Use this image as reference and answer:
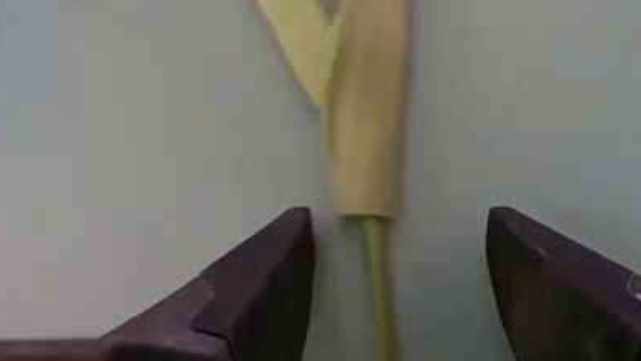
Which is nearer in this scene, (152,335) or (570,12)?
(152,335)

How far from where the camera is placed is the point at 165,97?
0.124 m

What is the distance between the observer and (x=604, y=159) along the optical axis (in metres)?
0.125

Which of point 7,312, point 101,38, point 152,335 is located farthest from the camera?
point 101,38

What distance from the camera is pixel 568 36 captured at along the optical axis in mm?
136

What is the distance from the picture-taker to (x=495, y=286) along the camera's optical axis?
0.327 ft

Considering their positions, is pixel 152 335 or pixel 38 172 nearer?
pixel 152 335

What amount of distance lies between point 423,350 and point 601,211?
0.176 ft

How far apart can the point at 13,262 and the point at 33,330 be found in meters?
0.015

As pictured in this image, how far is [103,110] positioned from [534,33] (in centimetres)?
11.0

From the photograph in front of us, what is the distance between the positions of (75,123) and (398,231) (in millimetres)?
76

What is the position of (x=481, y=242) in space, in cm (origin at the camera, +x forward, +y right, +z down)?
(11.6, 3.6, 1.4)

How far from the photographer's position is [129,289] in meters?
0.110

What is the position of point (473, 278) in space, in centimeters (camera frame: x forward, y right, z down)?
(11.4, 3.3, 2.1)

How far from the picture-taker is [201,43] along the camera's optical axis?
0.423ft

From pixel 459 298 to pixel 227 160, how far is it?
5.8cm

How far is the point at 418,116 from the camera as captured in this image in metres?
0.125

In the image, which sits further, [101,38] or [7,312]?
[101,38]

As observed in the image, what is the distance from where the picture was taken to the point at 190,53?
0.128 m

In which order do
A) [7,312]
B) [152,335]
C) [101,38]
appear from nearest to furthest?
[152,335], [7,312], [101,38]

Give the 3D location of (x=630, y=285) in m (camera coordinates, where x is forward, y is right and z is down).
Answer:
(0.070, 0.042, 0.014)

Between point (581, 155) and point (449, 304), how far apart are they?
0.164 feet

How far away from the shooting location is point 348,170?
0.374 ft
